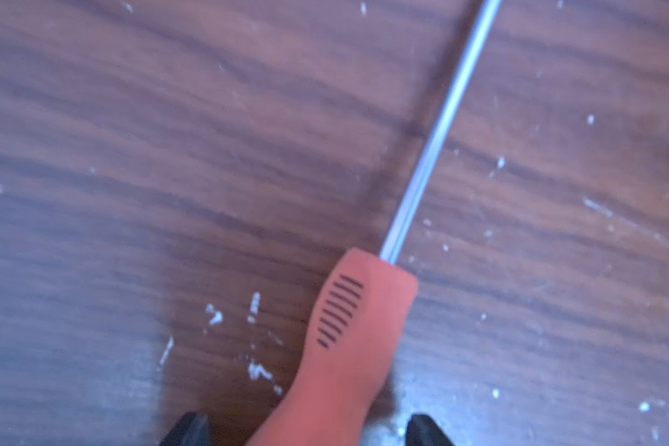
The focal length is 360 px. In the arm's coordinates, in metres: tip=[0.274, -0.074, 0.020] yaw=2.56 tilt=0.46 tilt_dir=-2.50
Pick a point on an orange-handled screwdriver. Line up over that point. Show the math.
Orange-handled screwdriver: pixel (345, 345)
Going straight down, the gripper lands at: (302, 418)
Gap right in the image ≈ 0.007 m
Gap up in the image ≈ 0.024 m
Image right, in the arm's axes = (cos(yaw), sin(yaw)) = (cos(2.56), sin(2.56)) = (-0.836, 0.549)
Image up, in the arm's axes = (-sin(yaw), cos(yaw)) = (-0.549, -0.836)
Move = gap right · image right + gap up · image up = 0.007 · (-0.836, 0.549) + 0.024 · (-0.549, -0.836) = (-0.019, -0.016) m
Goal = tip + move = (0.274, -0.074) + (-0.019, -0.016) = (0.255, -0.090) m
Distance to move = √((-0.019)² + (-0.016)²) = 0.025 m
Already lined up (within 0.02 m)? 0.025 ≥ 0.02, so no
